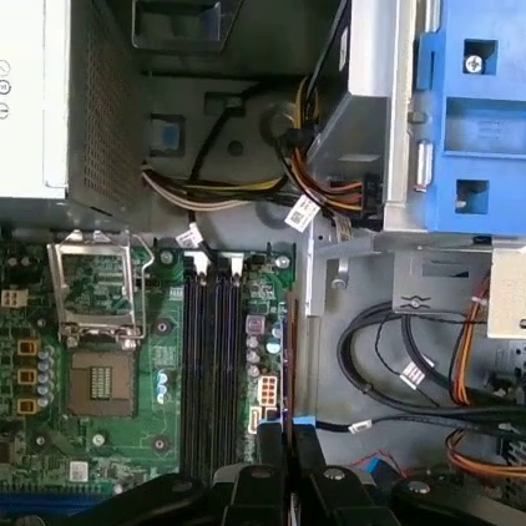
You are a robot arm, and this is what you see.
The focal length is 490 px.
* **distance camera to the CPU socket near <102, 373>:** 31 centimetres.
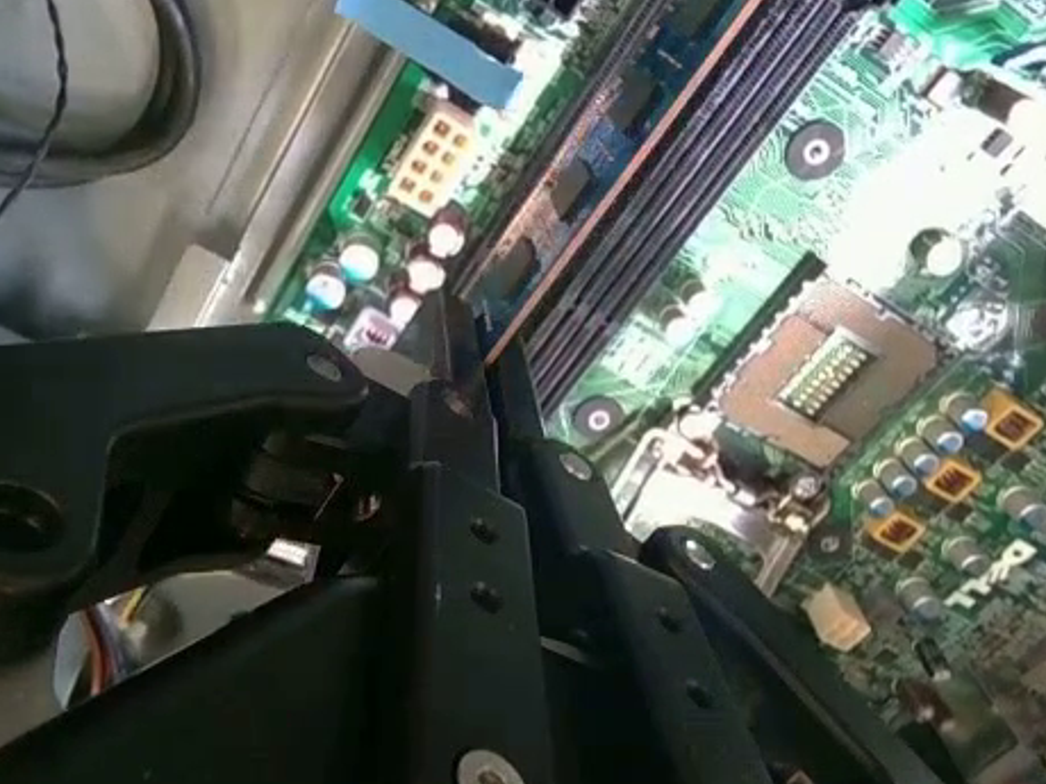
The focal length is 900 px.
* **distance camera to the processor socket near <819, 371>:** 21 centimetres.
